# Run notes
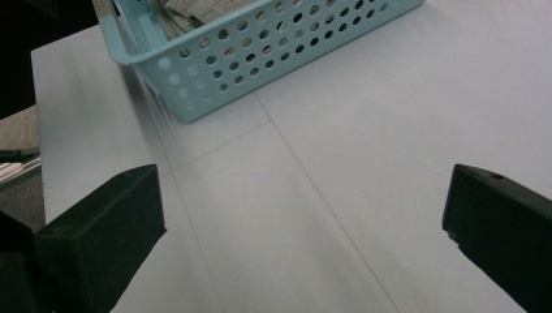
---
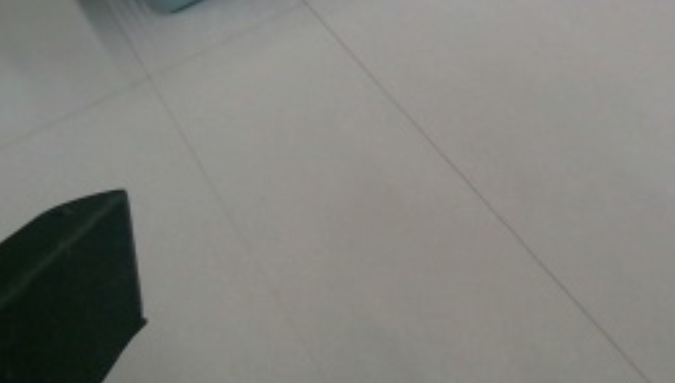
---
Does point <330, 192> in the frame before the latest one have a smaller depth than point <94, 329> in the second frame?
no
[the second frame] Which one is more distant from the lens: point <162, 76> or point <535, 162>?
point <162, 76>
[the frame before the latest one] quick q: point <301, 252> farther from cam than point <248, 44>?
no
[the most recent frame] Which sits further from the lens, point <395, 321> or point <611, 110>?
point <611, 110>
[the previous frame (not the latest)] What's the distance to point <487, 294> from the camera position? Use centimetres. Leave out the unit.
16.0
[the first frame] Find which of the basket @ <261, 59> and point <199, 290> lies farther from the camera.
basket @ <261, 59>
